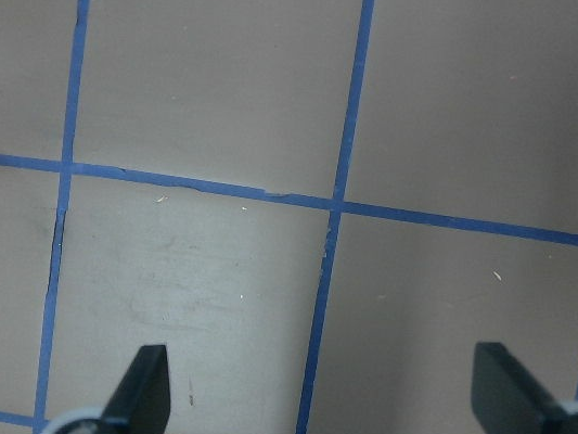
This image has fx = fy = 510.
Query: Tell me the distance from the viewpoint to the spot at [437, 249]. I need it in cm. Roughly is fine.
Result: 44 centimeters
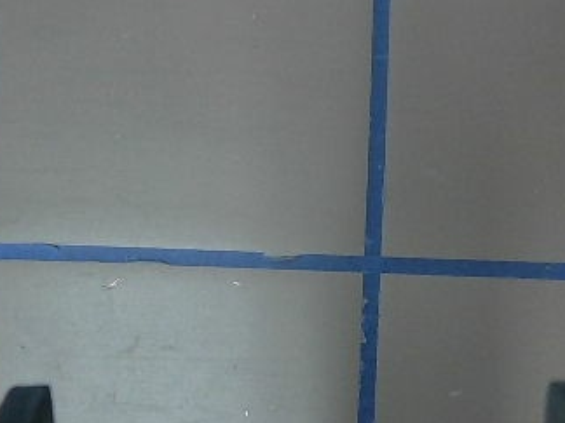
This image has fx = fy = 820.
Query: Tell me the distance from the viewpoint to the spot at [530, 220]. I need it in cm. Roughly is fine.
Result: 48 centimeters
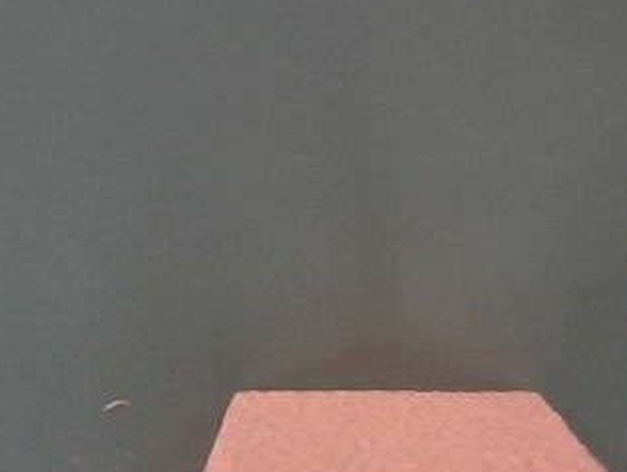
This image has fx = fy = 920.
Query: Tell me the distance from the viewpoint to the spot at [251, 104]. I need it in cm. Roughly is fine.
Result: 18 centimeters
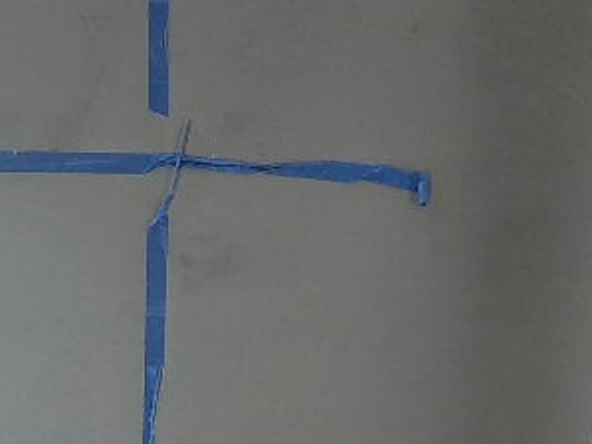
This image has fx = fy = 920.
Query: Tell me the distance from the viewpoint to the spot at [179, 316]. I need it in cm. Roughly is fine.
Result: 46 centimeters
